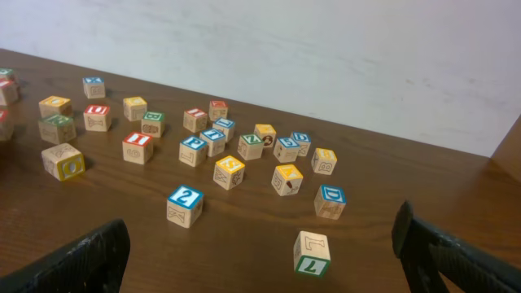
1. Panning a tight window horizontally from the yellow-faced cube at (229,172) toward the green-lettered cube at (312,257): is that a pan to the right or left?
Right
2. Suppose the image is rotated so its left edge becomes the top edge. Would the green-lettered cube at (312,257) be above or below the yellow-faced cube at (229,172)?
Below
